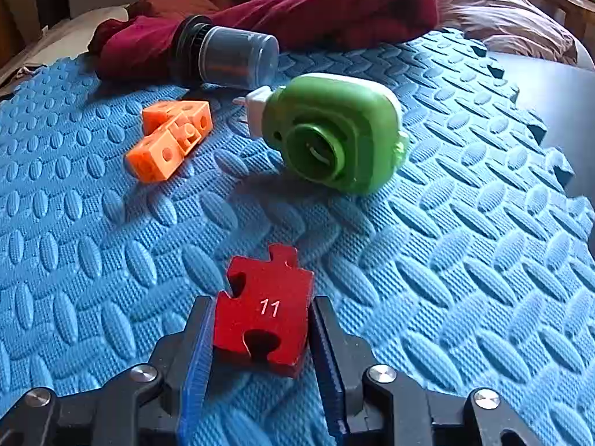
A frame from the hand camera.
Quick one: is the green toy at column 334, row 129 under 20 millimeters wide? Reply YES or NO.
NO
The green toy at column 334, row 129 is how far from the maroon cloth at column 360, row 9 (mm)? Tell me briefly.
About 174 millimeters.
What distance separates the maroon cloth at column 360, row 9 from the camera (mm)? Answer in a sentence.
That's 246 millimeters.
